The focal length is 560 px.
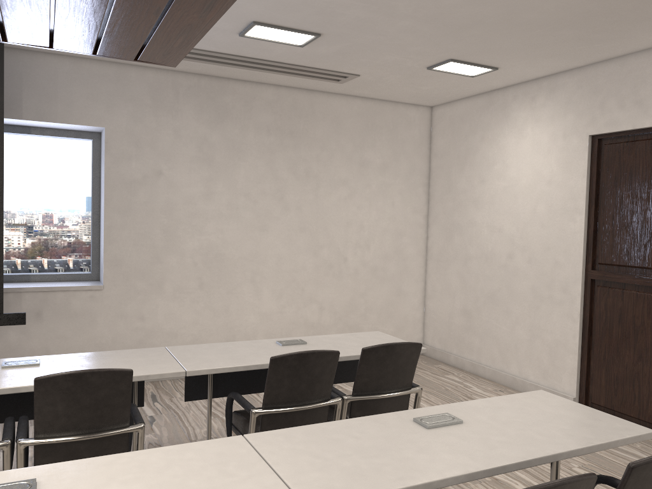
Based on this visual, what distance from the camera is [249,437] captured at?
2.04m

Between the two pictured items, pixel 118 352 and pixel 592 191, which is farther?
pixel 592 191

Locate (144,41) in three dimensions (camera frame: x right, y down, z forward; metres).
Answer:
(-0.93, -1.04, 2.89)

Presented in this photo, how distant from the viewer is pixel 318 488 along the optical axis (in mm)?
1669

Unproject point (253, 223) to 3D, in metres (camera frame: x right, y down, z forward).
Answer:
(-0.74, -0.22, 5.73)

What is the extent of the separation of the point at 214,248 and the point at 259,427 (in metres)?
2.90

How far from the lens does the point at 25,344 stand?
4870 millimetres

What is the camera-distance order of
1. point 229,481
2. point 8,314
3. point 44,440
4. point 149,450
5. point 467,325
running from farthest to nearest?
point 467,325, point 8,314, point 44,440, point 149,450, point 229,481

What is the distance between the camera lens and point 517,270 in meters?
5.41

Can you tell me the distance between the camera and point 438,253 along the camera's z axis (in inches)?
256

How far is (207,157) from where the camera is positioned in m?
5.48

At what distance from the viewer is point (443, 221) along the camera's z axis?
21.1 ft

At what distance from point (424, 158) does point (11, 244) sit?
4403mm

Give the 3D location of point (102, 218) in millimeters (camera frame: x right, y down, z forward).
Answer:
(-2050, -239, 5186)

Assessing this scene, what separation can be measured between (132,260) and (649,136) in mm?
4463

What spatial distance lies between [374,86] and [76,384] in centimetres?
432

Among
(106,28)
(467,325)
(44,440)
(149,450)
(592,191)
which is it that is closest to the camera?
(149,450)

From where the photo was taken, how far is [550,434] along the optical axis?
215 centimetres

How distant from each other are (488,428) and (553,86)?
3.82m

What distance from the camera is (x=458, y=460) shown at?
1898 millimetres

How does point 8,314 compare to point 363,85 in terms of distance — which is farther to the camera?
point 363,85

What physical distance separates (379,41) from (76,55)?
104 inches

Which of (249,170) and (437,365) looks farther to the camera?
(437,365)
